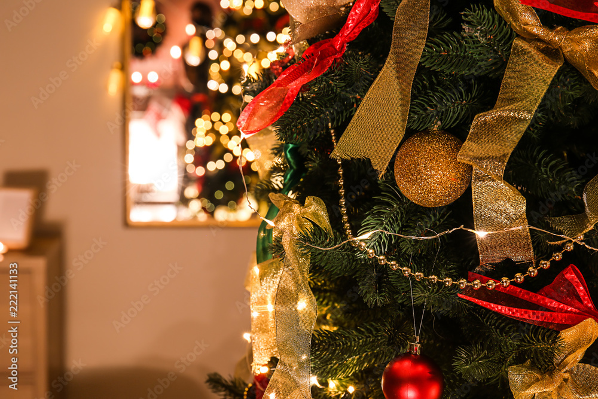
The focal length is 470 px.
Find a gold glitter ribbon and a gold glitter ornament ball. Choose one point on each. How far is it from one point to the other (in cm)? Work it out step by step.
Gold glitter ribbon: at (264, 311), depth ≈ 61.1 cm
Gold glitter ornament ball: at (431, 168), depth ≈ 45.3 cm
Offset in the image plane ≈ 24.7 cm
Depth offset = 61.1 − 45.3 = 15.8 cm
Total distance = √(offset in the image plane² + depth offset²) = √(24.7² + 15.8²) = 29.3 cm
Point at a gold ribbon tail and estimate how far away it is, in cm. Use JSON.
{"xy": [499, 151], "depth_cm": 40.6}
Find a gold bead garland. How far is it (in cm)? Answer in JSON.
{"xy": [435, 278], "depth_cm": 45.2}
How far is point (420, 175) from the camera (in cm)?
45.5
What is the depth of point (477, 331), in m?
0.49
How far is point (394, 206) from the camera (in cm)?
48.8
